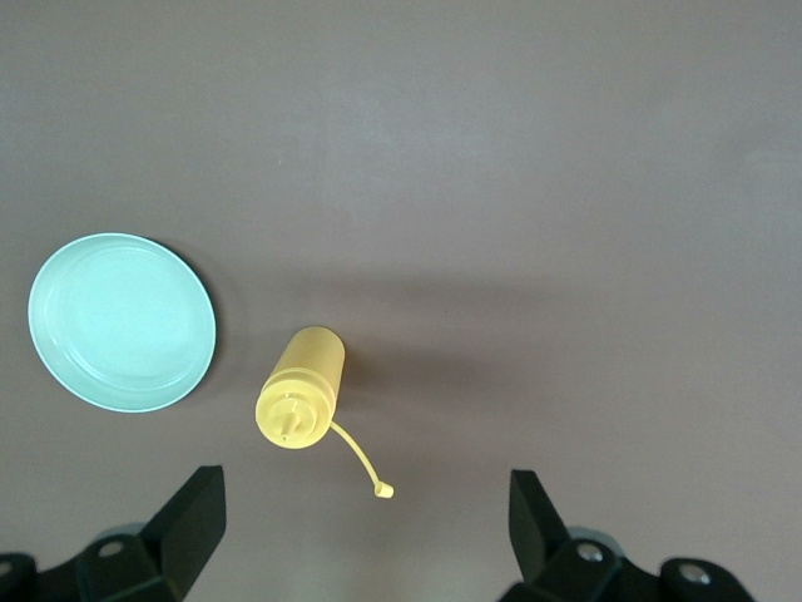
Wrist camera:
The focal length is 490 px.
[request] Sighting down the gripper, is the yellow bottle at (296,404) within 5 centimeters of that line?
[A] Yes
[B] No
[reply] B
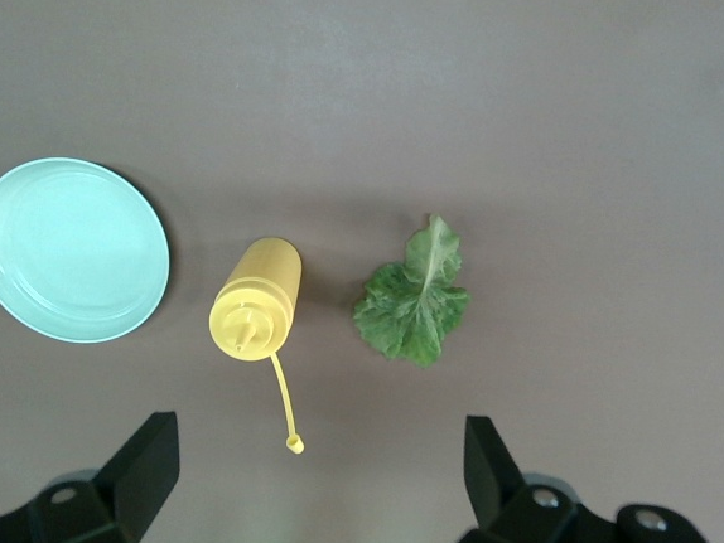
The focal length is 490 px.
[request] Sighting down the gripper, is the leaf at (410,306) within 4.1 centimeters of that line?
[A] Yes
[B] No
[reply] B
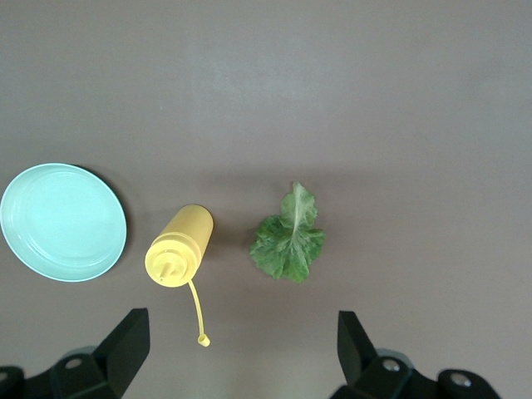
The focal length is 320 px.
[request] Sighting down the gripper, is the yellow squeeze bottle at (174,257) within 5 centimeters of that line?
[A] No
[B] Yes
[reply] A
